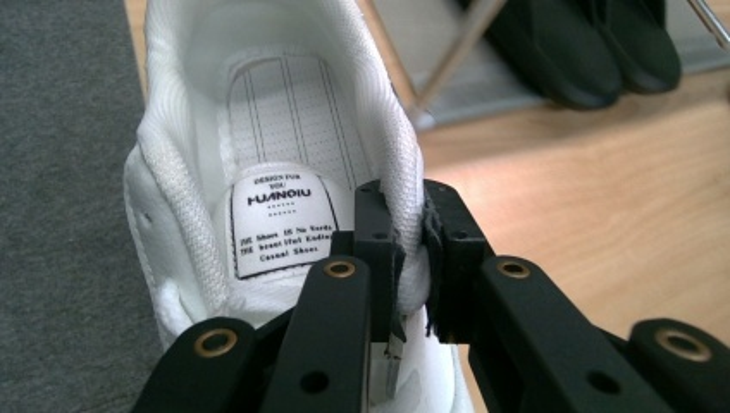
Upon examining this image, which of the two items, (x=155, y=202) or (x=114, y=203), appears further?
(x=114, y=203)

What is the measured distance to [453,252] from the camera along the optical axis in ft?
0.259

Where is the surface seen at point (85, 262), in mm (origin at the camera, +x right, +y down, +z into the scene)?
(-565, 113, 748)

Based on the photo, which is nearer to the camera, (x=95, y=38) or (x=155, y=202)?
(x=155, y=202)

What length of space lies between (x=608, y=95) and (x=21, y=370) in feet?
3.185

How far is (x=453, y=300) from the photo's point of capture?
8.3cm

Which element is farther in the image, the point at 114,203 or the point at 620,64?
the point at 114,203

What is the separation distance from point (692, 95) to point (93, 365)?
1.003 m

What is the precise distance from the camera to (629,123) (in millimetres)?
352

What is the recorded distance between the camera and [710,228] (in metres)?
0.334

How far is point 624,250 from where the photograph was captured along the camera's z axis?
11.59 inches

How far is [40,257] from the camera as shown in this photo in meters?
0.730

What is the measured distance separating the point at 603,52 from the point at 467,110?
0.455ft

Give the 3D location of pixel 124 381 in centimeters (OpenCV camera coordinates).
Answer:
(-45.4, 33.0, 70.0)

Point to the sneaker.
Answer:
[274, 136]

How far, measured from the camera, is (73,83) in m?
0.861

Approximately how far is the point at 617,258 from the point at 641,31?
8.61 inches

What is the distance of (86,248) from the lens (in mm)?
757
